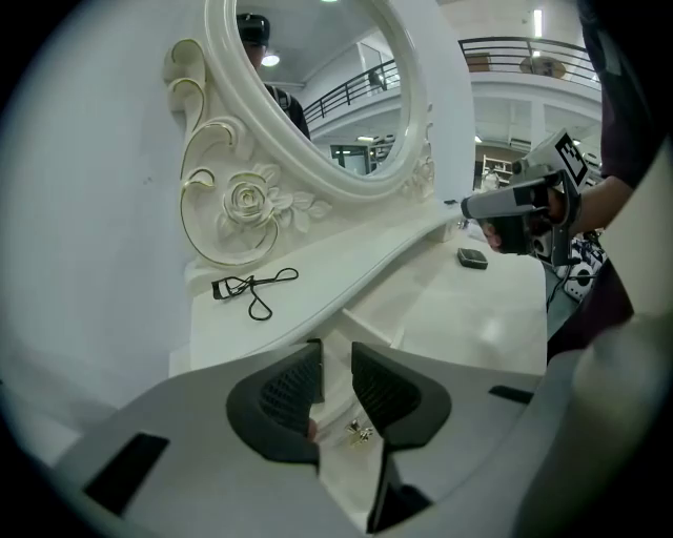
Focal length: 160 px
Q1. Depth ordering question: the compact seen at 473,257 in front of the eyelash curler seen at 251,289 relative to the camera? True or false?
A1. false

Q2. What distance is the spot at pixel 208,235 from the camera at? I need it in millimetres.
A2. 164 millimetres

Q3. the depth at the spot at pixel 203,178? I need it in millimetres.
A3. 138 millimetres

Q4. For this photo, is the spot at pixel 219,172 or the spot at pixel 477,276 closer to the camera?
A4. the spot at pixel 219,172

